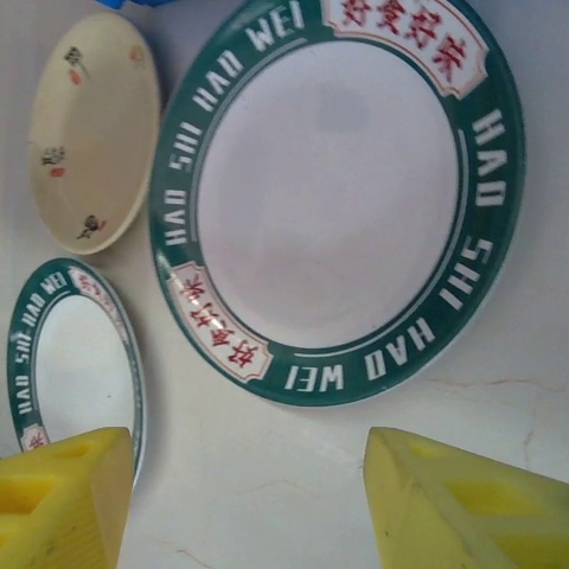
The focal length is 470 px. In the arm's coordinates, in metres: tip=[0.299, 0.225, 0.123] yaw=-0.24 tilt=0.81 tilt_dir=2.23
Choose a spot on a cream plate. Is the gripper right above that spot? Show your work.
Cream plate: pixel (93, 130)
Where the gripper would land: (412, 381)
Error right in the image: about -0.225 m
Error up in the image: about 0.140 m
Image right, in the arm's axes = (cos(yaw), sin(yaw)) = (cos(-0.24), sin(-0.24)) = (0.971, -0.238)
Image up, in the arm's axes = (-sin(yaw), cos(yaw)) = (0.238, 0.971)
Move = error right * image right + error up * image up = -0.225 * (0.971, -0.238) + 0.140 * (0.238, 0.971) = (-0.185, 0.189) m
Goal = tip + move = (0.299, 0.225) + (-0.185, 0.189) = (0.114, 0.414) m
Distance to move = sqrt((-0.185)^2 + 0.189^2) = 0.264 m
Lined up (within 0.02 m)? 0.264 >= 0.02, so no
